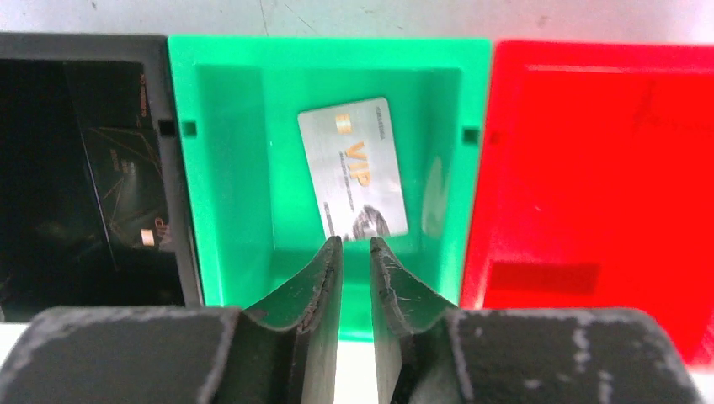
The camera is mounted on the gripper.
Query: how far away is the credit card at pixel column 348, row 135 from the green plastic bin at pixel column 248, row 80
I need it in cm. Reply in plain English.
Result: roughly 6.3 cm
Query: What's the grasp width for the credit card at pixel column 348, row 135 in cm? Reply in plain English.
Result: Roughly 5.4 cm.
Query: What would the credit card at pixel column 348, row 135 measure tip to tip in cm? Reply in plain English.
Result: About 8.6 cm.
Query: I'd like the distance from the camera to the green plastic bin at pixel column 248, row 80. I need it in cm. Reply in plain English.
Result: It's roughly 19.2 cm from the lens.
